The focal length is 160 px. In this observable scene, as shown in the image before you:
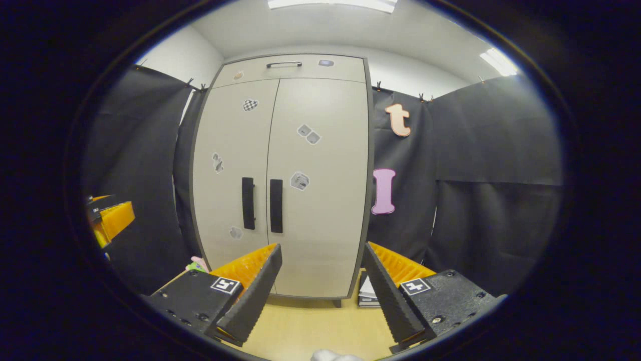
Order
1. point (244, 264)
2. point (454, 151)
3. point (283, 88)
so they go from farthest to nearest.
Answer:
1. point (454, 151)
2. point (283, 88)
3. point (244, 264)

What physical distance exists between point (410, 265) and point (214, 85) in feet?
2.148

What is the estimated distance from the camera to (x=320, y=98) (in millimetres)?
366

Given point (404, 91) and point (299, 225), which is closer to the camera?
point (299, 225)

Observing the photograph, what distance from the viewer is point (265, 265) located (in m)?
0.105

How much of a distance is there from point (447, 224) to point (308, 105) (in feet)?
3.736

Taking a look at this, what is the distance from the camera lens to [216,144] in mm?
359

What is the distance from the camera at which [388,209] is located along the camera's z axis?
0.926m

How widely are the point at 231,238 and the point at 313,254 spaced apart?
0.799ft

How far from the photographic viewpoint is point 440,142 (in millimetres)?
879

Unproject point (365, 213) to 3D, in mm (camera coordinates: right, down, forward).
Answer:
(113, 84, 394)

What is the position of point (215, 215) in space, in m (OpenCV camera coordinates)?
(-0.305, 0.102, 0.379)

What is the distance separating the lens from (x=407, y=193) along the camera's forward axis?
0.940m

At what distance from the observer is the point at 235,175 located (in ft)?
1.219

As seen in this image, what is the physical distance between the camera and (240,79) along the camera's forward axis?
0.348 m

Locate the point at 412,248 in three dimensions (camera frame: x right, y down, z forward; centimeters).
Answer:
(68.0, 54.0, 97.0)

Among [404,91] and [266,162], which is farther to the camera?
[404,91]

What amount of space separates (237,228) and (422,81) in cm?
168.5

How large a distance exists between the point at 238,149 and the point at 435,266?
1.420m

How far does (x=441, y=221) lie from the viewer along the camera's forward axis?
2.866ft

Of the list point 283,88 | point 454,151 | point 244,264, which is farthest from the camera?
point 454,151

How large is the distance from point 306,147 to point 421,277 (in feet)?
1.188

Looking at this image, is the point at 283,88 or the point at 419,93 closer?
the point at 283,88
